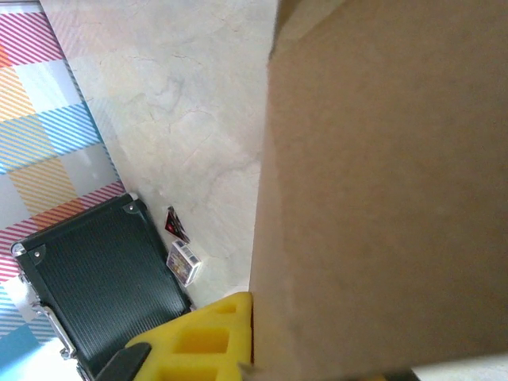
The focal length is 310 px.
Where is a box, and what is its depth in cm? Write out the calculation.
Position in the image: (184, 263)
Edge pixels: (170, 247), (194, 277)
Size in the image = sqrt((194 - 170)^2 + (277 - 247)^2) = 38 px
Physical size: about 6.8 cm
Distance = focal length * physical size / size in the image = 310 * 6.8 / 38 = 55.5 cm
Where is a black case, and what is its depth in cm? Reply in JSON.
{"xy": [96, 270], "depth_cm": 52.2}
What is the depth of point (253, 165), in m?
0.339
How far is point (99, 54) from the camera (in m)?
0.471
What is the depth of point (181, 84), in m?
0.366
